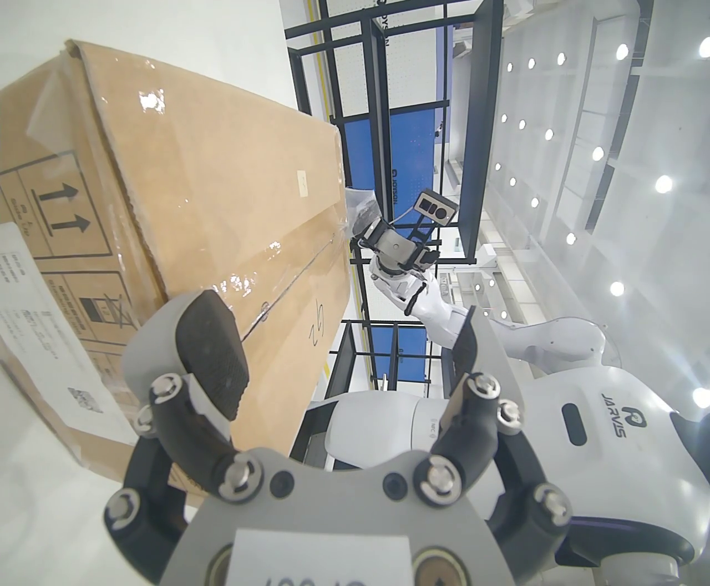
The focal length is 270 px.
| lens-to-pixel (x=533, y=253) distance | 5102mm. |
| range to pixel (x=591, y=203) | 4428mm. |
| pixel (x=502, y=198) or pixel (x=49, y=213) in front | Pixel (x=49, y=213). |
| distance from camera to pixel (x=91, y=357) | 117mm. |
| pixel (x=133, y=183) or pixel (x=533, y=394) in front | Pixel (x=133, y=183). |
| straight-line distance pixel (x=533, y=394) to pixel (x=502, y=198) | 6674mm. |
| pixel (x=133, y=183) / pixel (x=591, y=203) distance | 6487mm. |
